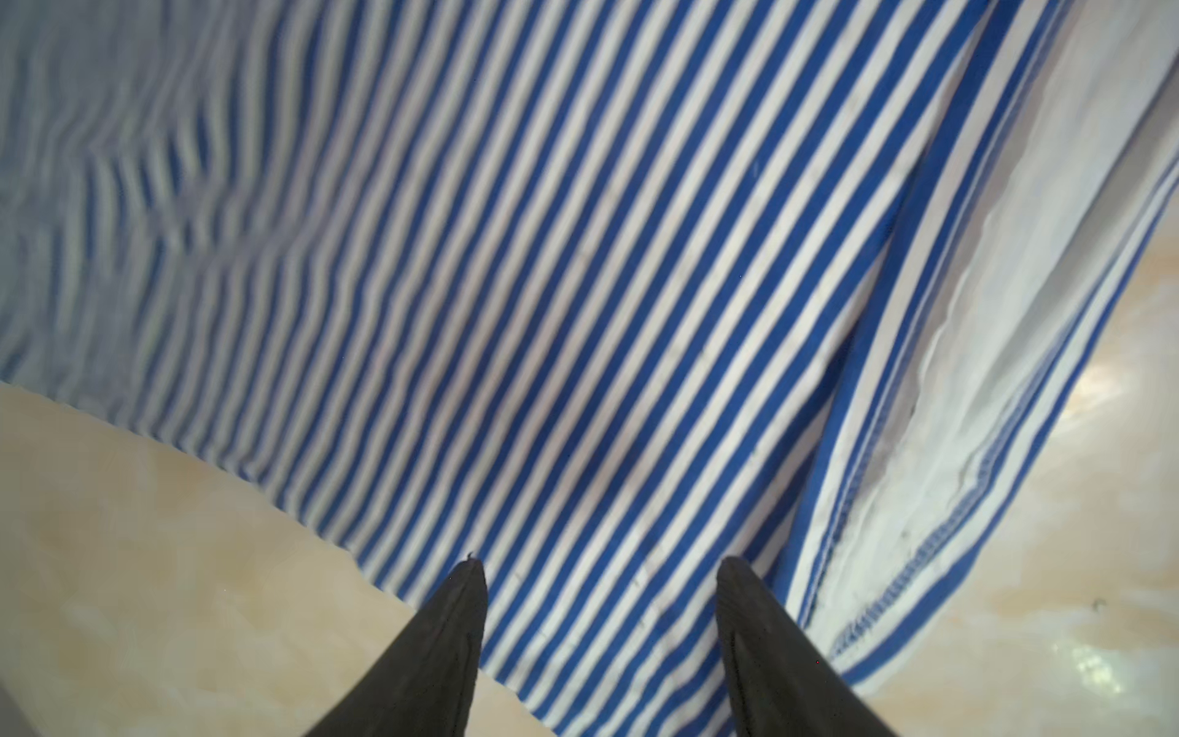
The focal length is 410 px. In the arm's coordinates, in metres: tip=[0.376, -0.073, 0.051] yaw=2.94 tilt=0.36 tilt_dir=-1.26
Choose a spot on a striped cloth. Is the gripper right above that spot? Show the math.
Striped cloth: at (599, 293)
Going straight down, the gripper lands at: (613, 500)
Error right in the picture ≈ -0.004 m
Error up in the picture ≈ 0.064 m
Picture right, in the arm's axes = (cos(yaw), sin(yaw)) = (cos(2.94), sin(2.94)) = (-0.980, 0.200)
Picture up, in the arm's axes = (-sin(yaw), cos(yaw)) = (-0.200, -0.980)
Move = error right · picture right + error up · picture up = -0.004 · (-0.980, 0.200) + 0.064 · (-0.200, -0.980) = (-0.009, -0.064) m
New position = tip + move = (0.376, -0.073) + (-0.009, -0.064) = (0.367, -0.137) m
Distance to move = √((-0.009)² + (-0.064)²) = 0.065 m
Lined up (within 0.02 m)? 0.065 ≥ 0.02, so no
